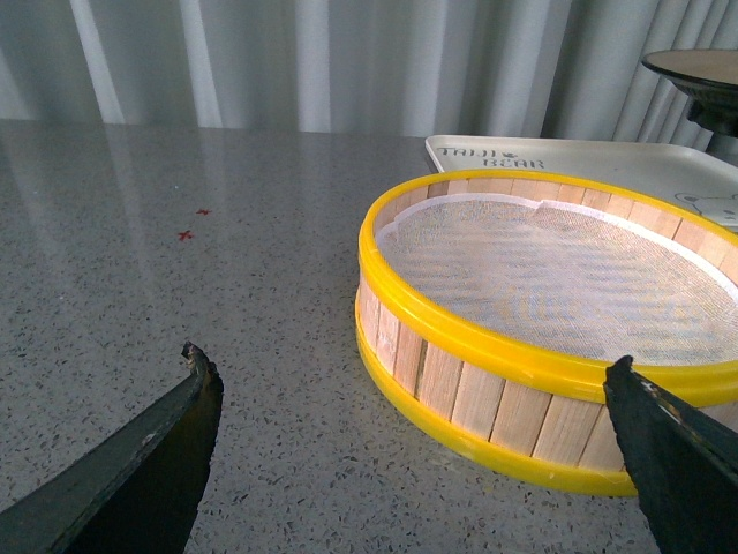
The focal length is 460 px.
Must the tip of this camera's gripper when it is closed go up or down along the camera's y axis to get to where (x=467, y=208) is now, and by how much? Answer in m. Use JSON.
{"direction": "up", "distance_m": 0.078}

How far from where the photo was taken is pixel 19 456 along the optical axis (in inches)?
7.84

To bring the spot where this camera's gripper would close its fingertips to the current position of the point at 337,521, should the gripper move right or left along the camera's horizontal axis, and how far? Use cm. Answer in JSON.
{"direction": "left", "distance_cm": 2.1}

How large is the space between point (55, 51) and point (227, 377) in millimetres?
647

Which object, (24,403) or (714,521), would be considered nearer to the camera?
(714,521)

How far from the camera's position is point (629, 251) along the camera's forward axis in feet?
1.050

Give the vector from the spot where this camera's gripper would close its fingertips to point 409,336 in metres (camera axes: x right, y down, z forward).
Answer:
(0.009, 0.002, 0.101)

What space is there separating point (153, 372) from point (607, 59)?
676 mm

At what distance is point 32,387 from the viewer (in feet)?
0.762

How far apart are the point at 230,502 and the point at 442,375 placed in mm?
101

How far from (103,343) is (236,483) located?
12.9 centimetres

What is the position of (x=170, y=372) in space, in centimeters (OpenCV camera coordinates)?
(-10.6, 4.7, 24.6)

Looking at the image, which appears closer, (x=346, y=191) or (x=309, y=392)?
(x=309, y=392)

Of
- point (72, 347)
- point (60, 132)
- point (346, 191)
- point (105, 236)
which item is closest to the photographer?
point (72, 347)

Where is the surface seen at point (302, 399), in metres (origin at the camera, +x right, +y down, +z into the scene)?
(-0.033, 0.059, 0.233)

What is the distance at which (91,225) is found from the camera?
390 millimetres

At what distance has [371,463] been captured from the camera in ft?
0.669

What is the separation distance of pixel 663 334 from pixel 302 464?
7.90 inches

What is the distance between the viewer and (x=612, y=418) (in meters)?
0.098

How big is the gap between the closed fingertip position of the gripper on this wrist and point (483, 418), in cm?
10.6

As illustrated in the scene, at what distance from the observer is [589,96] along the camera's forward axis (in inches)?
25.80

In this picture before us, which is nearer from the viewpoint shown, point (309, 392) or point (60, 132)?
point (309, 392)

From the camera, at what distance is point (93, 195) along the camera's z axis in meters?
0.443

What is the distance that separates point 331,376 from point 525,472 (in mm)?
106

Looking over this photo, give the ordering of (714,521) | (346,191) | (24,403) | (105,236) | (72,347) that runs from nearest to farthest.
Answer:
(714,521)
(24,403)
(72,347)
(105,236)
(346,191)

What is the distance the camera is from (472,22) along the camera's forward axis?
0.605 metres

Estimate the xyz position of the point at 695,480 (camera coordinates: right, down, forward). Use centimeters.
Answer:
(5.5, 3.3, 7.6)
